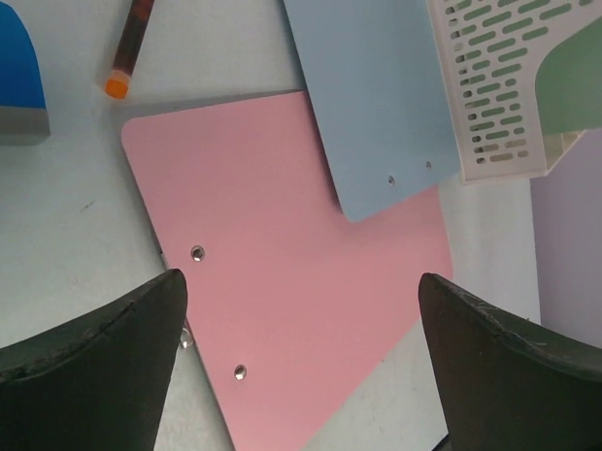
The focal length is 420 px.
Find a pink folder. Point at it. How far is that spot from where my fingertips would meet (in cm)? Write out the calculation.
Where the fingertips would meet: at (299, 284), depth ≈ 14.9 cm
Pink folder: at (303, 278), depth ≈ 28.4 cm
Forward = object depth - fingertip depth = 28.4 - 14.9 = 13.5 cm
Right of the fingertips ≈ 0.1 cm
Down from the fingertips ≈ 1.3 cm
Total distance = sqrt(forward^2 + right^2 + down^2) = sqrt(13.5^2 + 0.1^2 + 1.3^2) = 13.6 cm
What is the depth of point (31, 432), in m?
0.07
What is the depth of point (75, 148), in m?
0.19
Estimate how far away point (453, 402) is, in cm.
11.5
